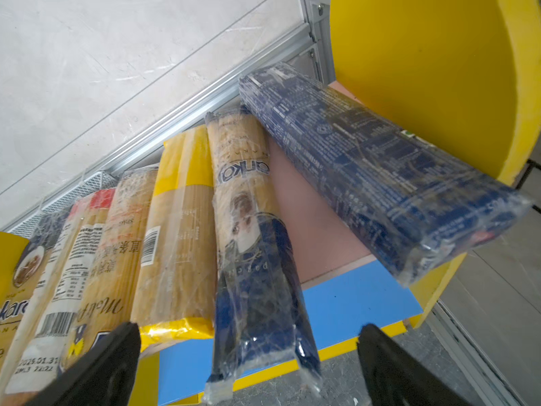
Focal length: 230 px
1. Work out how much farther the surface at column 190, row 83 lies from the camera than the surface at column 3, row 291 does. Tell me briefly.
12.4 centimeters.
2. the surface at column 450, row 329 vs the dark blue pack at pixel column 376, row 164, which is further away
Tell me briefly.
The surface at column 450, row 329 sits farther back.
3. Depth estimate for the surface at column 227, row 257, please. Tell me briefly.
16.7 centimeters, roughly.
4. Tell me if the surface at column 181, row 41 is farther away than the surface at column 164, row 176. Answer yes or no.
yes
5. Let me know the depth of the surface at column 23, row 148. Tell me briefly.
Around 34.0 centimeters.
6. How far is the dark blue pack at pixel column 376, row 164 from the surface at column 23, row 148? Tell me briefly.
Roughly 51.9 centimeters in a straight line.
